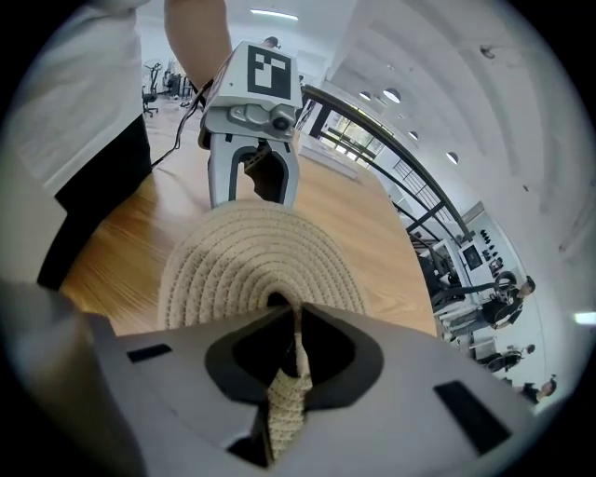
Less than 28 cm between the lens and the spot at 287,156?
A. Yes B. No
A. Yes
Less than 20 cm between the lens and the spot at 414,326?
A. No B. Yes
A. No
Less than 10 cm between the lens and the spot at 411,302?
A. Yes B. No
B. No
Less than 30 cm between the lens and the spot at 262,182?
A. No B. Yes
B. Yes
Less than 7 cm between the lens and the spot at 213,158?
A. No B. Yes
A. No
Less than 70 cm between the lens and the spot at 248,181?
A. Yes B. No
A. Yes
